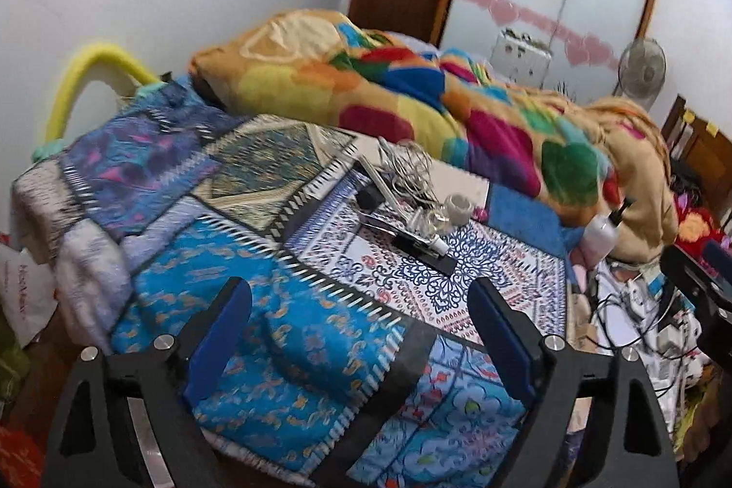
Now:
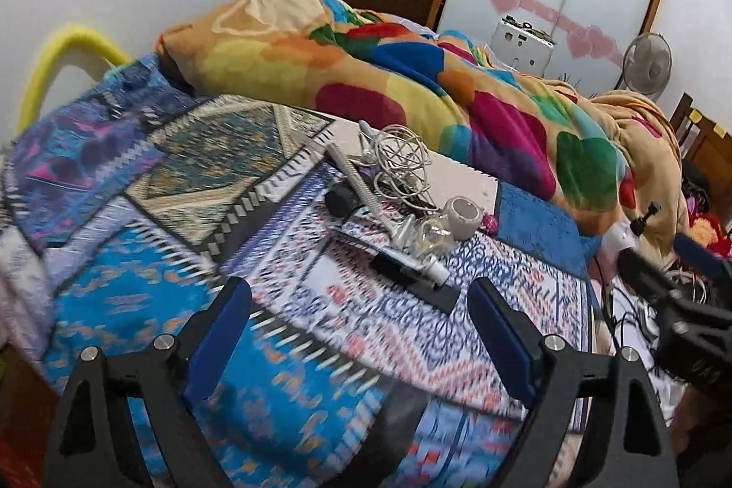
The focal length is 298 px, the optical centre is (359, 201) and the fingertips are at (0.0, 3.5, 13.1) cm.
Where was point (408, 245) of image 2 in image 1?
[418, 229]
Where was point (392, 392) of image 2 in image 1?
[411, 328]
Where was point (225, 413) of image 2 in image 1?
[289, 349]
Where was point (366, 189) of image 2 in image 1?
[387, 189]
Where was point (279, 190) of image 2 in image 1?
[320, 190]
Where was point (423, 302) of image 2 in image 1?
[430, 268]
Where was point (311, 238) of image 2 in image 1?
[348, 224]
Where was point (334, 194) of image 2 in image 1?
[365, 193]
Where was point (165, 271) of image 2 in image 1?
[237, 249]
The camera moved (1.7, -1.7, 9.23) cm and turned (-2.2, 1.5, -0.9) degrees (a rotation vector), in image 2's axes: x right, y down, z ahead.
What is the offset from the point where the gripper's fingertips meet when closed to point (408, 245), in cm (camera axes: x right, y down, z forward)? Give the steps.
In image 1: (418, 229)
Lens distortion: small
Without the rotation = (418, 229) rotated by (2.2, -1.5, 0.9) degrees = (409, 218)
Parallax in y = 218 - 245 = -27 px
Pixels from centre = 218 - 201 = 17 px
Depth = (focal length × move down - pixels from centre × move ahead) / parallax = (298 × (-1.7) - 17 × 9.23) / (-27) = (-506.6 - 156.91) / (-27) = -663.51 / (-27) = 24.6 cm
Right of the camera = (x - centre x) × depth / focal length = (408 - 359) × 24.6 / 298 = 4.0 cm
Down from the camera = (y - centre y) × depth / focal length = (245 - 201) × 24.6 / 298 = 3.6 cm
Offset = (right, down, depth) - fingertips = (4.0, 3.6, 24.6) - (0.0, 3.5, 13.1) = (4.0, 0.1, 11.5) cm
Would the fingertips close on that exact spot? no
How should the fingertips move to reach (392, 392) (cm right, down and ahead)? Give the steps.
In image 1: (411, 328)
Lens distortion: too large to triangulate
Depth by eye ≈ 16.2 cm
Right of the camera ≈ 2.1 cm
Down from the camera ≈ 12.3 cm
Offset = (right, down, depth) - fingertips = (2.1, 12.3, 16.2) - (0.0, 3.5, 13.1) = (2.1, 8.8, 3.1) cm
Would the fingertips close on that exact spot? no
